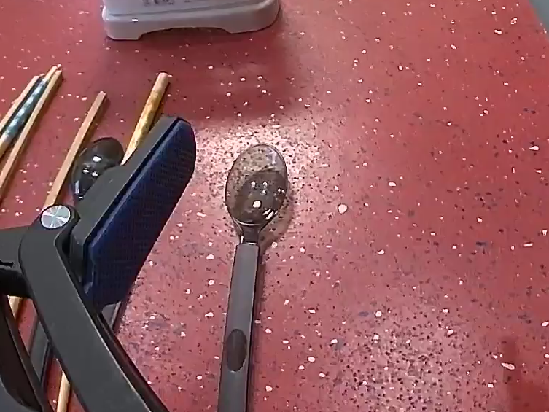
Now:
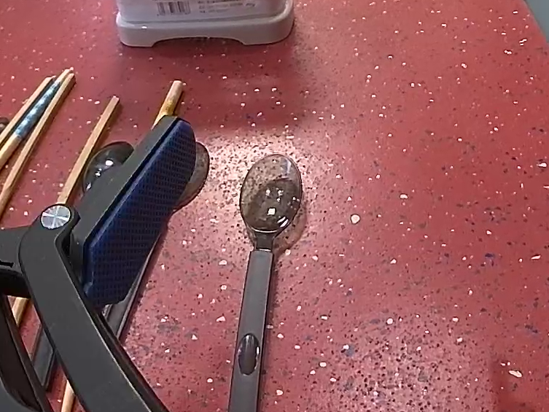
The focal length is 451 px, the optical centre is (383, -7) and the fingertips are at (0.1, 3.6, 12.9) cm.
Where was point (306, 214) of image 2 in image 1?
[293, 204]
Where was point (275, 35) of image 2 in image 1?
[261, 22]
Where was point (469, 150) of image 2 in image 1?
[458, 133]
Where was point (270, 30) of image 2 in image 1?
[255, 18]
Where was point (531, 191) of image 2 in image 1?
[523, 175]
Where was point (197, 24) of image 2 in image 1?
[182, 14]
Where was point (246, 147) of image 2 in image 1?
[231, 138]
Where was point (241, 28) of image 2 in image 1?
[226, 16]
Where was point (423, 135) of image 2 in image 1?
[411, 119]
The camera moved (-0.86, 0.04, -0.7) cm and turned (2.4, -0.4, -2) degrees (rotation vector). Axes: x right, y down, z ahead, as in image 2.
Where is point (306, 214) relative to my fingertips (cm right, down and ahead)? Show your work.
Same point in image 1: (293, 204)
Lens distortion: too large to triangulate
Depth ≈ 21.3 cm
Right of the camera ≈ -4.0 cm
Down from the camera ≈ 11.6 cm
Offset = (right, down, depth) - fingertips = (-4.0, 11.6, 21.3) - (0.1, 3.6, 12.9) = (-4.1, 8.0, 8.4) cm
If I closed now, would that point be between the fingertips? no
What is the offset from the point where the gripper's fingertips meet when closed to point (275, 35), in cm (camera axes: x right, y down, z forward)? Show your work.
Same point in image 1: (261, 22)
Lens distortion: too large to triangulate
Depth ≈ 35.7 cm
Right of the camera ≈ -8.7 cm
Down from the camera ≈ 3.4 cm
Offset = (right, down, depth) - fingertips = (-8.7, 3.4, 35.7) - (0.1, 3.6, 12.9) = (-8.8, -0.2, 22.8) cm
If I closed now, would that point be between the fingertips? no
